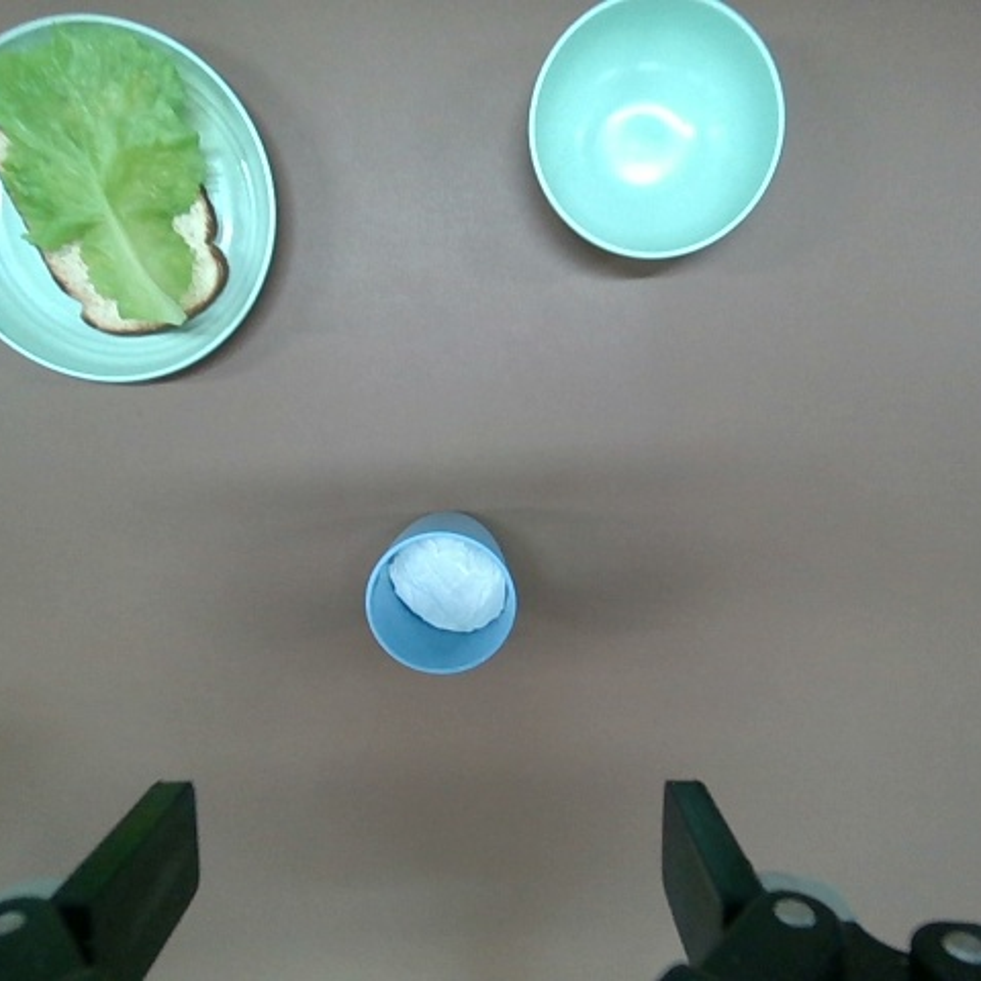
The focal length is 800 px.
(1) what is distance of the pale green bowl at (x=661, y=101) to the camera
[cm]
Solution: 45.0cm
(2) Side offset from my fingertips to the pale green bowl at (x=661, y=101) in cm?
Solution: right by 11.2cm
